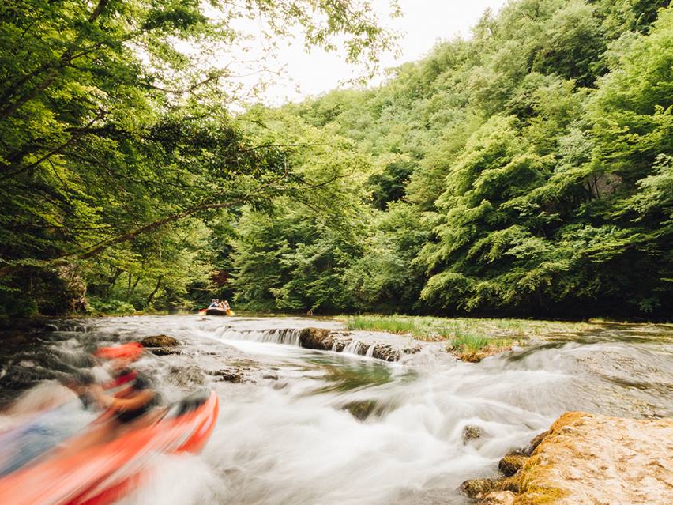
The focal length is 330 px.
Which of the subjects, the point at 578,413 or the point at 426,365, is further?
the point at 426,365

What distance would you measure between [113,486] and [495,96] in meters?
27.1

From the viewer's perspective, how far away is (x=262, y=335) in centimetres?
1178

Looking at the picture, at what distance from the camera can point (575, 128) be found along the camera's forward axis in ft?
50.8

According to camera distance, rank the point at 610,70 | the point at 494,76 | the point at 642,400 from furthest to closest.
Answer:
the point at 494,76
the point at 610,70
the point at 642,400

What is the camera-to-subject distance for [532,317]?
15.6 metres

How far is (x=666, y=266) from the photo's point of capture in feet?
40.2

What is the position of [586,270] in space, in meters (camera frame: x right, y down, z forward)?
(9.73, 0.71, 13.55)

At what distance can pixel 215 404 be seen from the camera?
153 inches

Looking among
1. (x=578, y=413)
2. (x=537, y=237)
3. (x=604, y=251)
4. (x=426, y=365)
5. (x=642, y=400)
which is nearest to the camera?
(x=578, y=413)

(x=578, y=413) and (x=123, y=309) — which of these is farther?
(x=123, y=309)

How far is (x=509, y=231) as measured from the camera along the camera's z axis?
49.1ft

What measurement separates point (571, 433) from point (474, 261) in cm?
1597

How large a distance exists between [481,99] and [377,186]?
9.29 meters

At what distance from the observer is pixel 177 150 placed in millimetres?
6032

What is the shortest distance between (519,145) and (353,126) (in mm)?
28871

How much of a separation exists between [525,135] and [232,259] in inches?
1164

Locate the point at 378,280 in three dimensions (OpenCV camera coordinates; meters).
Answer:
(2.51, 1.72, 20.39)

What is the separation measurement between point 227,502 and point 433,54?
4852 cm

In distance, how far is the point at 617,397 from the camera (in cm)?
433

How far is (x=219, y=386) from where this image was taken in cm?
584

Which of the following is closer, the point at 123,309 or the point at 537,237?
the point at 537,237

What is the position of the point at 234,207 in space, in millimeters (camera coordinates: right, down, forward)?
(-2073, -908, 6603)
